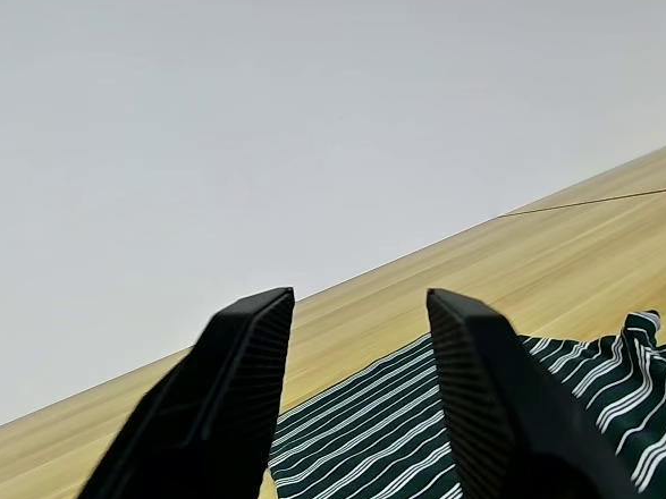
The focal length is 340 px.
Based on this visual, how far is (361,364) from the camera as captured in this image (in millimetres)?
419

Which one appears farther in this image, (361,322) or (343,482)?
(361,322)

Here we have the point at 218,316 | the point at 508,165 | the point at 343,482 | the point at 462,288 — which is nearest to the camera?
the point at 218,316

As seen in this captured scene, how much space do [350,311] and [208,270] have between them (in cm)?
30.4

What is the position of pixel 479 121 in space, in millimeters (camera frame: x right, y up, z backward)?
(353, 307, -824)

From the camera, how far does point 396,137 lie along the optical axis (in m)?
0.77

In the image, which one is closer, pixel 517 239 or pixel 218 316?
pixel 218 316

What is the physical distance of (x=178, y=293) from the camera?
0.70 m

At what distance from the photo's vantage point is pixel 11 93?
572 millimetres

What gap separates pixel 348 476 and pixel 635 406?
21.4 centimetres

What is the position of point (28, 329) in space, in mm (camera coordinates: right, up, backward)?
(-545, -144, -635)

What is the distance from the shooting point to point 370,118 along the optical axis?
747 mm

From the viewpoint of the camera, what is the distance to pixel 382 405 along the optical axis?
12.97 inches

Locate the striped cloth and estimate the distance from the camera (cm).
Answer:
(433, 446), 26.0 cm

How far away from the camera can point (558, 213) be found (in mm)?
766

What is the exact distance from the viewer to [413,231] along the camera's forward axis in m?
0.83

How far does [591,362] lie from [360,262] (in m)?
0.58

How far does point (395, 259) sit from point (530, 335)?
0.51m
